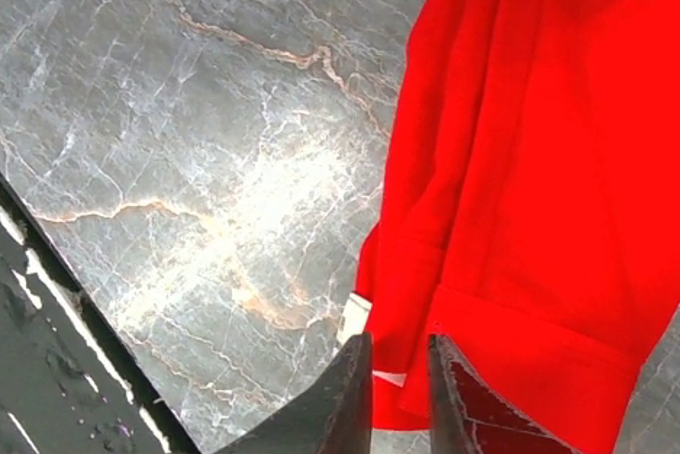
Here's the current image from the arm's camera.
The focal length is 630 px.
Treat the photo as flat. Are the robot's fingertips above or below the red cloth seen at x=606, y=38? below
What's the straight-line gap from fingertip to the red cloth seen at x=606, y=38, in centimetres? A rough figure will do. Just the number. 12
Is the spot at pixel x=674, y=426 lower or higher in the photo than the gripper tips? lower
